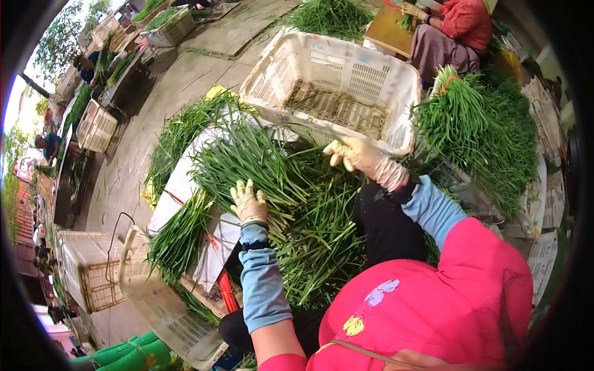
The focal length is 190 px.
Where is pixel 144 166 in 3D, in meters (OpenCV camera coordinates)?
(-1.084, -0.064, 1.081)

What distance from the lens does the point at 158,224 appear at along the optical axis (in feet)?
2.077

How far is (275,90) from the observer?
89.9cm

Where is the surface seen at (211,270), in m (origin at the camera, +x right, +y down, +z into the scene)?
(-0.289, 0.341, 0.571)

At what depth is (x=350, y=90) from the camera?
98.3 cm

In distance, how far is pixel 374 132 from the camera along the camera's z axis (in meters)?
0.964

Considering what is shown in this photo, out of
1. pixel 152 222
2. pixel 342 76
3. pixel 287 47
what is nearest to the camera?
pixel 152 222

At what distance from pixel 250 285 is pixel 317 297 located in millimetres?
304

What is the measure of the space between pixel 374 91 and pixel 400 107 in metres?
0.218

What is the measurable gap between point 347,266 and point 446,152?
524mm

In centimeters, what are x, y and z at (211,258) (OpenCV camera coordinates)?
(-28.5, 29.5, 58.1)

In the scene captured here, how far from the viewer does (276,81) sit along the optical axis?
0.871 metres

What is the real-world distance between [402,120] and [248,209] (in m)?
0.703

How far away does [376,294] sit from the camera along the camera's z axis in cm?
24.3

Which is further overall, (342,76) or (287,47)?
(342,76)

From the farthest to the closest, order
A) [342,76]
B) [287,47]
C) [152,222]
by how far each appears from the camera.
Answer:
1. [342,76]
2. [287,47]
3. [152,222]

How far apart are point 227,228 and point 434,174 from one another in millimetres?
895

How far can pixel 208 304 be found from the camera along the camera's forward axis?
1.669ft

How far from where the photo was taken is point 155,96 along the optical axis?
1.229m

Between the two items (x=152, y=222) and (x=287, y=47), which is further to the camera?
(x=287, y=47)

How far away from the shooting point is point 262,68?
731 millimetres

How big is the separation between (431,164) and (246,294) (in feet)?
2.657
